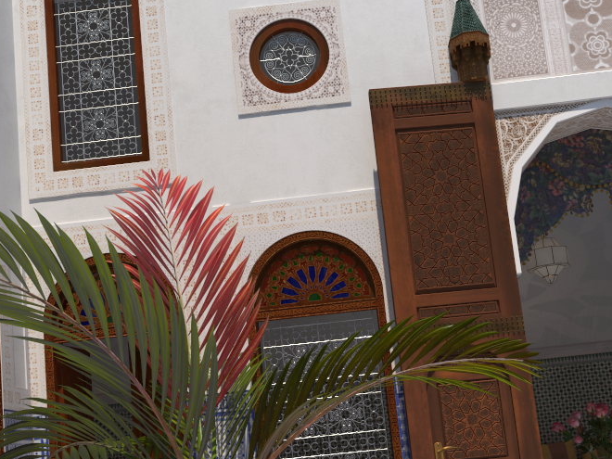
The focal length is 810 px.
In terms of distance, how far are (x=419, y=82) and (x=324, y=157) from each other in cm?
59

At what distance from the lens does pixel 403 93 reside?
12.8 ft

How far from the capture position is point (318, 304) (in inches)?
148

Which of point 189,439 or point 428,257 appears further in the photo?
point 428,257

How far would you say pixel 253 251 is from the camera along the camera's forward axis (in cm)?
385

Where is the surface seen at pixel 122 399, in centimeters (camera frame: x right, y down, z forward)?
(-61, 56, 267)

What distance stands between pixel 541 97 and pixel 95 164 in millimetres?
2167

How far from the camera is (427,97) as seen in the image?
3908mm

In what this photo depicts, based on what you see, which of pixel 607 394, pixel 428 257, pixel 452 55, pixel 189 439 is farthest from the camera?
pixel 607 394

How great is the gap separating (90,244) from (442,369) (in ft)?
4.02

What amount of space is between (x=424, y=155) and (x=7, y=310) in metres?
2.07

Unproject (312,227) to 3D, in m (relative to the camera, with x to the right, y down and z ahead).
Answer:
(0.03, -0.01, 3.86)

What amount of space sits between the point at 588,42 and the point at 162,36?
2.07m

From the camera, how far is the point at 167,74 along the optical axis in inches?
162

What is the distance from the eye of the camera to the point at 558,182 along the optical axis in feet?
13.6

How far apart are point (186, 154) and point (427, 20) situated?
1341mm

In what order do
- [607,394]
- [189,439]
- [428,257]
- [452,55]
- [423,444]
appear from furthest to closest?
[607,394]
[452,55]
[428,257]
[423,444]
[189,439]

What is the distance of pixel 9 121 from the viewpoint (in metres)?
4.01

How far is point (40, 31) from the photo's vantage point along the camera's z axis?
423cm

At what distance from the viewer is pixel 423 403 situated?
3503 mm

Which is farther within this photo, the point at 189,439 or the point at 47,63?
the point at 47,63

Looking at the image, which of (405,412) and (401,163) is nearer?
(405,412)

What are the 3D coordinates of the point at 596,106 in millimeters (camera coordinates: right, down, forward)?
(1379, -577, 3941)
